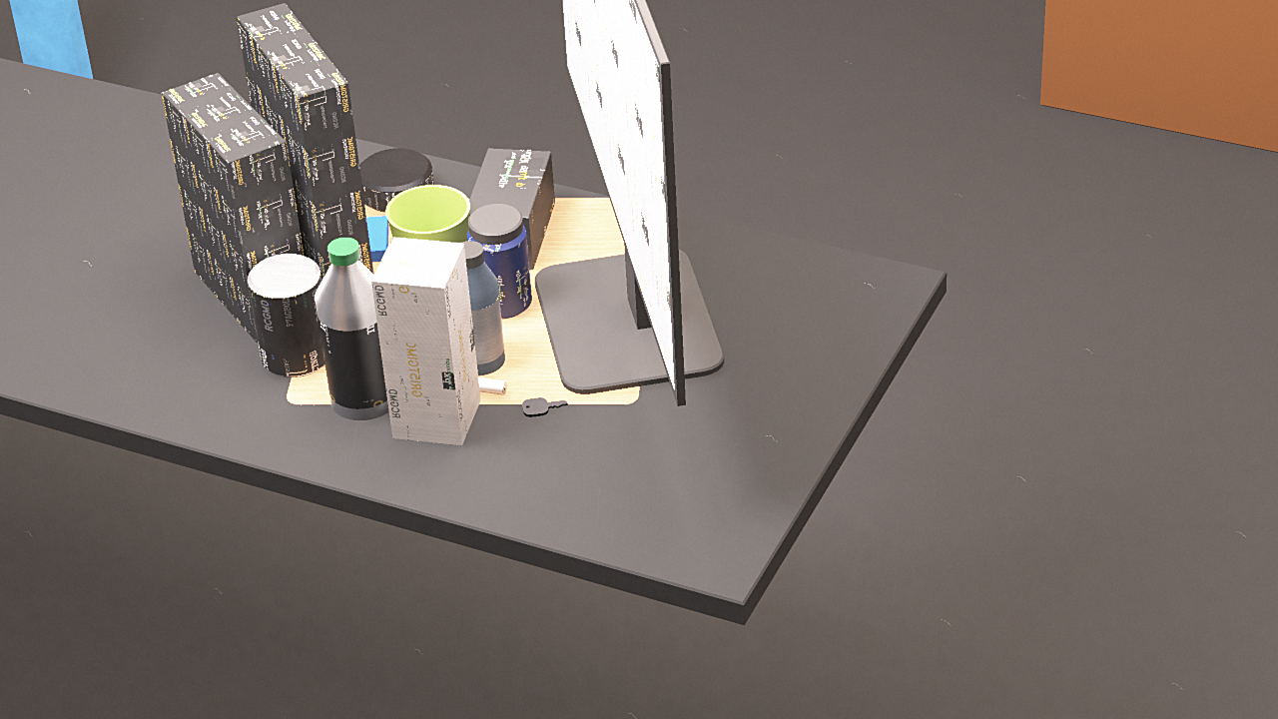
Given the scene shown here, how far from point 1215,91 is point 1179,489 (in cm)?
88.9

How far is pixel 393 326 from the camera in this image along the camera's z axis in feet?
8.489

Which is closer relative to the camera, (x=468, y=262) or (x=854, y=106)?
(x=468, y=262)

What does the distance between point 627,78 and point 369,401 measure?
450mm

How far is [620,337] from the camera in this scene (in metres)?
2.777

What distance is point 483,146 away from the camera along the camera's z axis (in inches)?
176.81

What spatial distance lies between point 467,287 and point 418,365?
9.2 centimetres

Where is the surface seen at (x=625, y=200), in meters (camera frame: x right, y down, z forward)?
(-0.013, -0.157, 2.638)

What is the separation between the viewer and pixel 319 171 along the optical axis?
2.699m

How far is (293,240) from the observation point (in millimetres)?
2763

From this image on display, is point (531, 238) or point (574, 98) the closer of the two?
point (531, 238)

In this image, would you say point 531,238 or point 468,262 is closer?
point 468,262

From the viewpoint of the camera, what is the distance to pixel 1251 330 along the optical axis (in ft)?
13.136

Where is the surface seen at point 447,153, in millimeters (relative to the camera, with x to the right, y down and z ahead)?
(-320, -345, 4480)

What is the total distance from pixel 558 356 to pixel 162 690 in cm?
102.8

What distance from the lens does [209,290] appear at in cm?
289.3

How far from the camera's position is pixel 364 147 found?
3.099m
